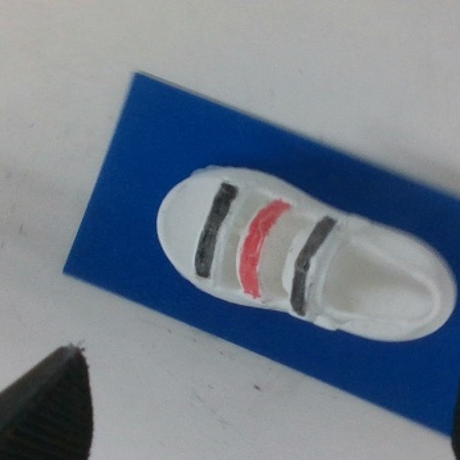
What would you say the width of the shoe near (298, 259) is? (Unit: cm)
Roughly 4.5 centimeters
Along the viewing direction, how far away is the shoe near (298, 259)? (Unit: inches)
Roughly 8.8 inches
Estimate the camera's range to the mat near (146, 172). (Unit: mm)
Roughly 266 millimeters
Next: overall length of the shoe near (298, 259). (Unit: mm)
Roughly 128 millimeters
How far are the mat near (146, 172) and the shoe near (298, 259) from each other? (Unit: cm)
Roughly 8.5 centimeters
